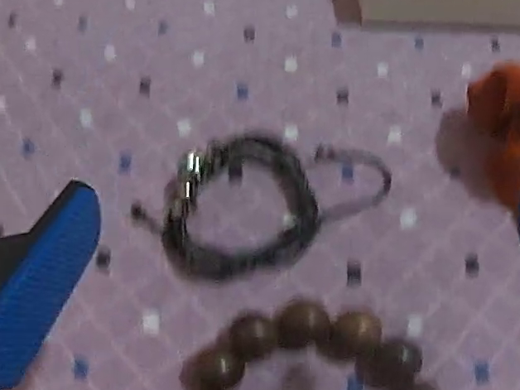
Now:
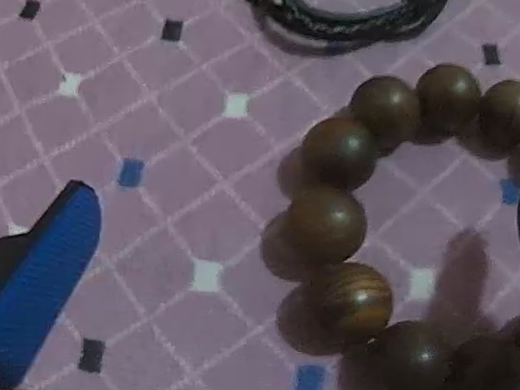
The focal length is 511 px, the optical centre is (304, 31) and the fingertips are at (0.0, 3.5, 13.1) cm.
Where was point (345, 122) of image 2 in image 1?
[221, 351]
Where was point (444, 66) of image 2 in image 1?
[299, 304]
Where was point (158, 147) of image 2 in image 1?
[98, 351]
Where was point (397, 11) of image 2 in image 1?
[274, 245]
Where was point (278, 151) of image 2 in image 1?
[179, 358]
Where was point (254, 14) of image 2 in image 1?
[164, 246]
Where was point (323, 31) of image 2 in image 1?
[214, 263]
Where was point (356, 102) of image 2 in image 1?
[230, 332]
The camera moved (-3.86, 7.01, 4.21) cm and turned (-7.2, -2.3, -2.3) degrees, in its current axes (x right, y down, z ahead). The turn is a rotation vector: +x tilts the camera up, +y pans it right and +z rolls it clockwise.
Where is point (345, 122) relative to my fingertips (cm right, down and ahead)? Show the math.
In image 1: (221, 351)
Lens distortion: too large to triangulate
Depth ~ 12.6 cm
Right of the camera = (x - centre x) * depth / focal length = (345 - 304) * 12.6 / 511 = 1.0 cm
Down from the camera = (y - centre y) * depth / focal length = (122 - 31) * 12.6 / 511 = 2.2 cm
Offset = (right, down, depth) - fingertips = (1.0, 2.2, 12.6) - (0.0, 3.5, 13.1) = (1.0, -1.3, -0.5) cm
If I closed now, would that point be between the fingertips? maybe
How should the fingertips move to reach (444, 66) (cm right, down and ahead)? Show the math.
In image 1: (299, 304)
Lens distortion: too large to triangulate
Depth ~ 14.4 cm
Right of the camera = (x - centre x) * depth / focal length = (444 - 304) * 14.4 / 511 = 3.9 cm
Down from the camera = (y - centre y) * depth / focal length = (66 - 31) * 14.4 / 511 = 1.0 cm
Offset = (right, down, depth) - fingertips = (3.9, 1.0, 14.4) - (0.0, 3.5, 13.1) = (3.9, -2.5, 1.3) cm
If I closed now, would that point be between the fingertips? no
